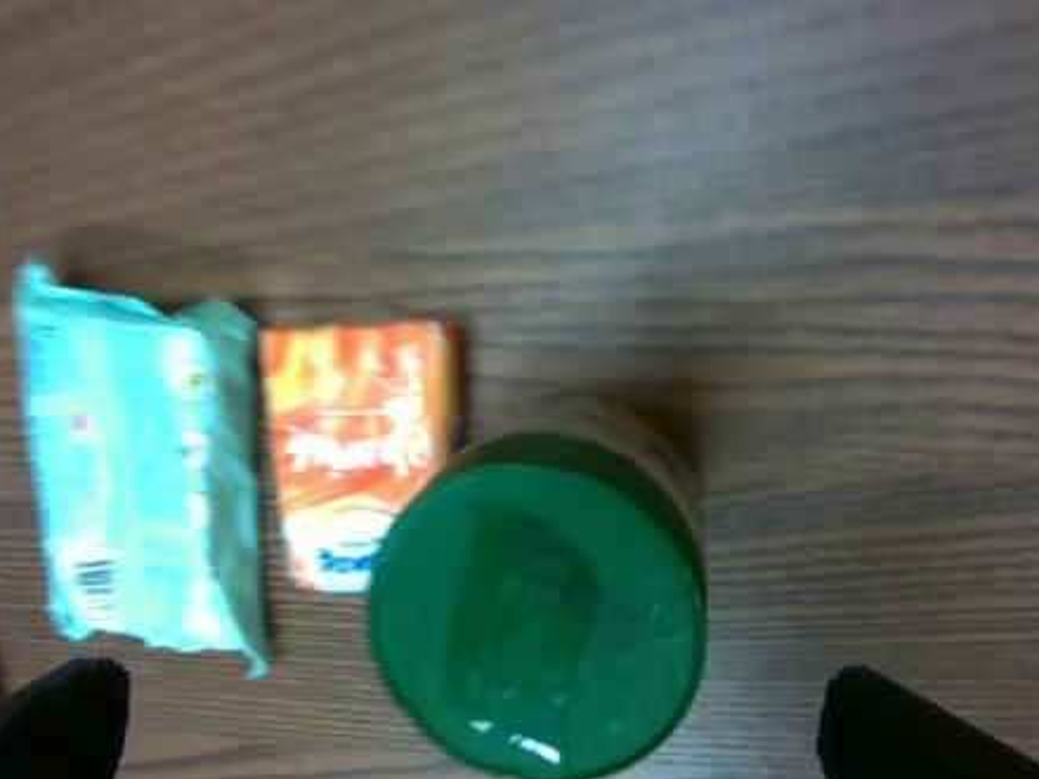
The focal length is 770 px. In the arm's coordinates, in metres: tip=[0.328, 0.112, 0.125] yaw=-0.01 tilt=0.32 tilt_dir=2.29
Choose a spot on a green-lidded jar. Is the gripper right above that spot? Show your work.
Green-lidded jar: pixel (539, 567)
Where the gripper would land: (537, 561)
Error right in the picture: about 0.001 m
Error up in the picture: about -0.002 m
Picture right, in the arm's axes = (cos(yaw), sin(yaw)) = (cos(-0.01), sin(-0.01)) = (1.000, -0.010)
Picture up, in the arm's axes = (-sin(yaw), cos(yaw)) = (0.010, 1.000)
Move = error right * picture right + error up * picture up = 0.001 * (1.000, -0.010) + (-0.002) * (0.010, 1.000) = (0.001, -0.002) m
Target = tip + move = (0.328, 0.112) + (0.001, -0.002) = (0.329, 0.110) m
Distance to move = sqrt(0.001^2 + (-0.002)^2) = 0.002 m
Lined up (within 0.02 m)? 0.002 < 0.02, so yes
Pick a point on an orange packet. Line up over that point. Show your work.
Orange packet: pixel (360, 378)
Where the gripper would land: (537, 561)
Error right in the picture: about -0.056 m
Error up in the picture: about 0.024 m
Picture right, in the arm's axes = (cos(yaw), sin(yaw)) = (cos(-0.01), sin(-0.01)) = (1.000, -0.010)
Picture up, in the arm's axes = (-sin(yaw), cos(yaw)) = (0.010, 1.000)
Move = error right * picture right + error up * picture up = -0.056 * (1.000, -0.010) + 0.024 * (0.010, 1.000) = (-0.056, 0.025) m
Target = tip + move = (0.328, 0.112) + (-0.056, 0.025) = (0.272, 0.137) m
Distance to move = sqrt((-0.056)^2 + 0.025^2) = 0.061 m
Lined up to begin with (within 0.02 m)? 0.061 >= 0.02, so no
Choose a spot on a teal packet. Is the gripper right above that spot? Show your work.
Teal packet: pixel (140, 378)
Where the gripper would land: (537, 561)
Error right in the picture: about -0.122 m
Error up in the picture: about 0.023 m
Picture right, in the arm's axes = (cos(yaw), sin(yaw)) = (cos(-0.01), sin(-0.01)) = (1.000, -0.010)
Picture up, in the arm's axes = (-sin(yaw), cos(yaw)) = (0.010, 1.000)
Move = error right * picture right + error up * picture up = -0.122 * (1.000, -0.010) + 0.023 * (0.010, 1.000) = (-0.122, 0.024) m
Target = tip + move = (0.328, 0.112) + (-0.122, 0.024) = (0.206, 0.136) m
Distance to move = sqrt((-0.122)^2 + 0.024^2) = 0.124 m
Lined up (within 0.02 m)? 0.124 >= 0.02, so no
